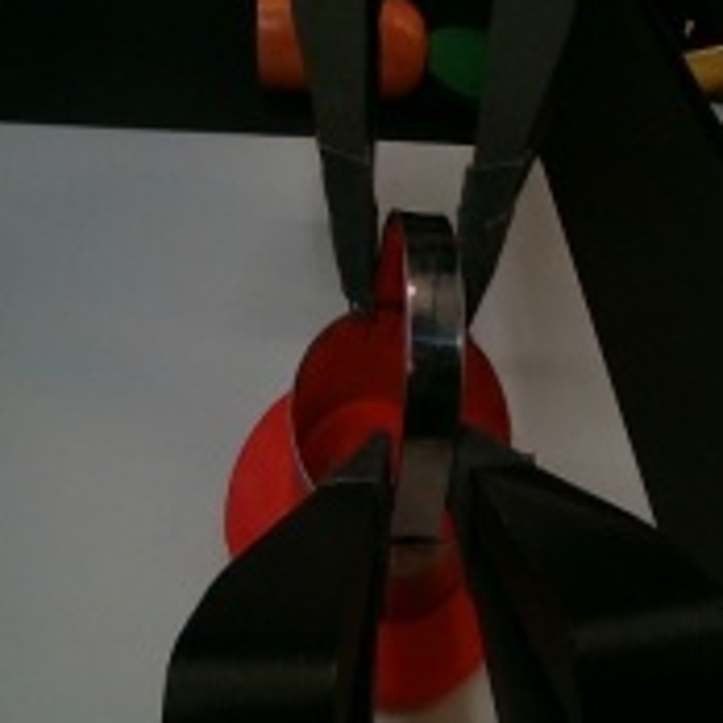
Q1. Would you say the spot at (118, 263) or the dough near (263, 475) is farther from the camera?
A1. It's the spot at (118, 263).

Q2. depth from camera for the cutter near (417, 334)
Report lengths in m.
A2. Estimated at 0.123 meters.

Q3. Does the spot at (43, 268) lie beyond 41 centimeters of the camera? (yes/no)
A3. no

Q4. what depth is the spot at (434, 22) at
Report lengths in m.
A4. Estimated at 0.374 meters.

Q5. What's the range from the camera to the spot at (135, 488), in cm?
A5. Estimated at 20.7 centimeters.

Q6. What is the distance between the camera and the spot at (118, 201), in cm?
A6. Depth: 27.4 centimeters.

